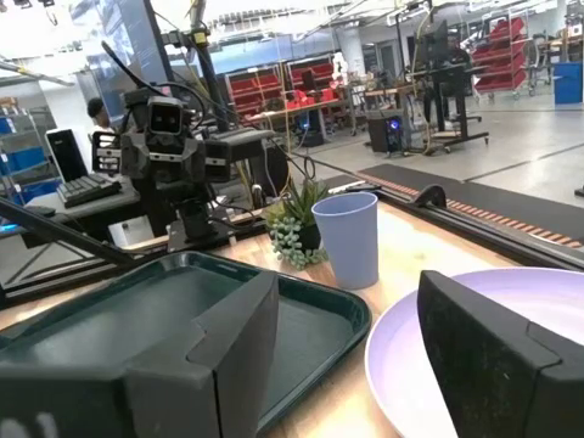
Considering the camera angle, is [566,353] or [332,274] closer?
[566,353]

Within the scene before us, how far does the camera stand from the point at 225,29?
17.985ft

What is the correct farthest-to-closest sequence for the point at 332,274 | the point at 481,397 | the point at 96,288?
the point at 96,288
the point at 332,274
the point at 481,397

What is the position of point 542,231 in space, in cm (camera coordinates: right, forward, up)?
(177.5, 268.7, -9.1)

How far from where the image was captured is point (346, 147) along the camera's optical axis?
6.61 meters

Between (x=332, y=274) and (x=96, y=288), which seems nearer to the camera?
(x=332, y=274)

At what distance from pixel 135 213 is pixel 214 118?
722 mm

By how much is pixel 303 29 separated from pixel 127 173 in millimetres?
5770

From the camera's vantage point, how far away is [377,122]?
5.95 meters

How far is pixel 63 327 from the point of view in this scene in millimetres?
566

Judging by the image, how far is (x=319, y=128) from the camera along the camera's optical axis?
626.8 centimetres

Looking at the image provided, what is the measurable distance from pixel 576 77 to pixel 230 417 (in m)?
7.31

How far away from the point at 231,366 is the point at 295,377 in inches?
12.75

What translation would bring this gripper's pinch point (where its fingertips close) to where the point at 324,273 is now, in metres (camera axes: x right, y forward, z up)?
(0.032, 0.458, -0.059)

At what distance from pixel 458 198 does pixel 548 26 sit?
13.372 ft

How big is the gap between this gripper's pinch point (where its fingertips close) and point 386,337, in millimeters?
275

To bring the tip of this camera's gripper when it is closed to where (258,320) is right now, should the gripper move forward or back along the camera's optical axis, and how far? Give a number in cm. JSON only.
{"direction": "back", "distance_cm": 2.7}

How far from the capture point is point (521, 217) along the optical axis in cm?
298.1

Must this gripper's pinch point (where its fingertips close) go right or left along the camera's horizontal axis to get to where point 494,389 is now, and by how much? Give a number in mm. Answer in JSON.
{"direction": "right", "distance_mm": 20}

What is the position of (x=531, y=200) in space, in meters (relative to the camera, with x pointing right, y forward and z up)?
(2.067, 3.280, 0.163)

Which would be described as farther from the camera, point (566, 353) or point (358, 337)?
point (358, 337)

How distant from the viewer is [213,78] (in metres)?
1.69

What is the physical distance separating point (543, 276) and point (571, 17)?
7002 millimetres

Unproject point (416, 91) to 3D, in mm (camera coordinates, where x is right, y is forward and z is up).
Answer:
(1807, 5591, 1835)

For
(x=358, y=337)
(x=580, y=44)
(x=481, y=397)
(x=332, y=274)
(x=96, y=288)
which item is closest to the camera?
(x=481, y=397)

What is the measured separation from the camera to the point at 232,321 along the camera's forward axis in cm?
7.4

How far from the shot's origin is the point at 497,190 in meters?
3.68
